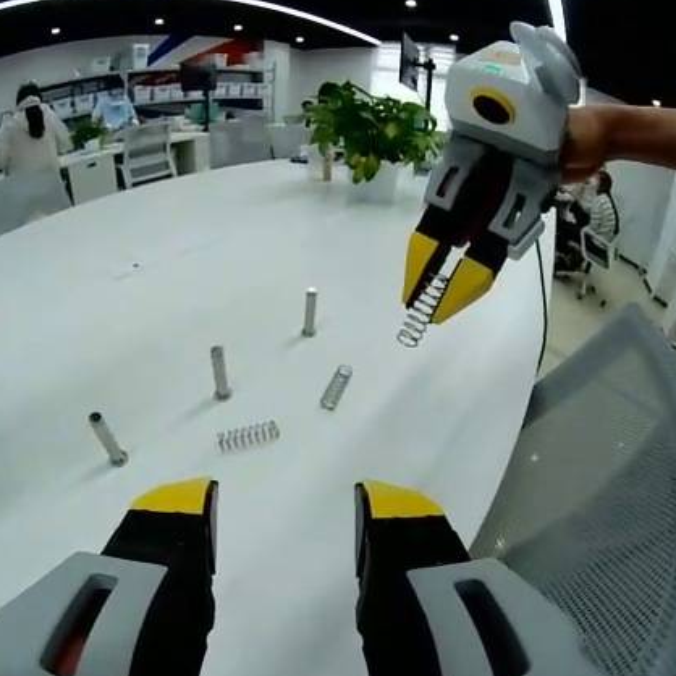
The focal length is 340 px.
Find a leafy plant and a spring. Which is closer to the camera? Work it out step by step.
Leafy plant: at (377, 130), depth: about 72.5 cm
Spring: at (245, 437), depth: about 28.1 cm
Depths: 28.1 < 72.5
Closer to the camera: spring
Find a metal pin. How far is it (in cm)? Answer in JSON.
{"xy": [101, 429], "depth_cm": 21.6}
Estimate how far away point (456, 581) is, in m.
0.05
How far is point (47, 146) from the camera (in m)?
1.65
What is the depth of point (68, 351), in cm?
35.3
